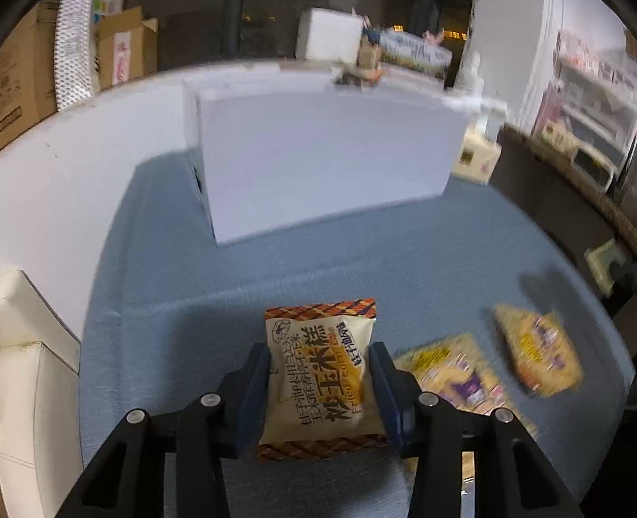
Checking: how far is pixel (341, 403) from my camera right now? 10 cm
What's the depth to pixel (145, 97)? 27 cm
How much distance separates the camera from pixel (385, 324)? 17 cm
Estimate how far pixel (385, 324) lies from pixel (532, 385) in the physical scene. 12 cm
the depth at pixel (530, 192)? 82 cm
